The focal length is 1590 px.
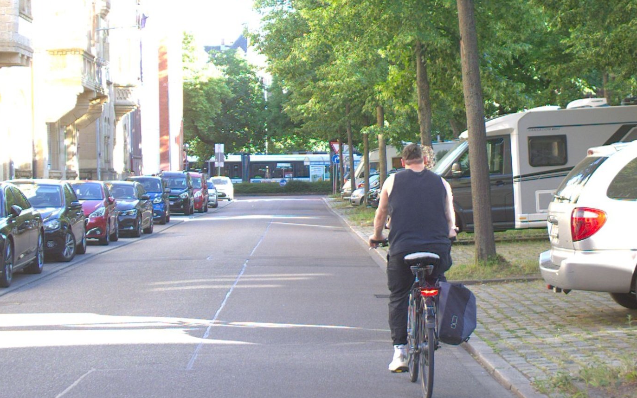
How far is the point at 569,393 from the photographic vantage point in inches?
416

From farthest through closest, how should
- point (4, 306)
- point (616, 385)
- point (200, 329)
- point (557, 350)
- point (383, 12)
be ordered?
point (383, 12), point (4, 306), point (200, 329), point (557, 350), point (616, 385)

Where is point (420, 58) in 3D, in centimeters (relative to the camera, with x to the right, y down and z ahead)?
(238, -327, 3706)

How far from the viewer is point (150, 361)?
41.2 feet

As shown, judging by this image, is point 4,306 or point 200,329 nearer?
point 200,329

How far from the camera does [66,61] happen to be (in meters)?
48.4

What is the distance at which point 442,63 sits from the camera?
122 feet

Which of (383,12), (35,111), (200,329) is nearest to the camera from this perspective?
(200,329)

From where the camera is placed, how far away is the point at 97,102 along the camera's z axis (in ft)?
169

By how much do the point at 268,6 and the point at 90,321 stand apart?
31983mm

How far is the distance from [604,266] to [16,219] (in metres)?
10.5

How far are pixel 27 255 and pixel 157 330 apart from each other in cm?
834

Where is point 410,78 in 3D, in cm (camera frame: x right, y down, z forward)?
(214, -281, 3715)

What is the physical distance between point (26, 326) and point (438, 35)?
710 inches

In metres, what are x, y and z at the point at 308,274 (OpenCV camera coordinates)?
(-0.15, 1.11, 23.54)

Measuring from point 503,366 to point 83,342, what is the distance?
12.6ft

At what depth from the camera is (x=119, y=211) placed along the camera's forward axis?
3566 cm

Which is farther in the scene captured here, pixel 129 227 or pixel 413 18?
pixel 129 227

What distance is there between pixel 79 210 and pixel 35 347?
15134 millimetres

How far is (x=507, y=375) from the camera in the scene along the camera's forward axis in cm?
1211

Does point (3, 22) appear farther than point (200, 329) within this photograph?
Yes

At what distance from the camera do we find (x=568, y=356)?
12.7 meters

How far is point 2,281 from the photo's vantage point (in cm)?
2213
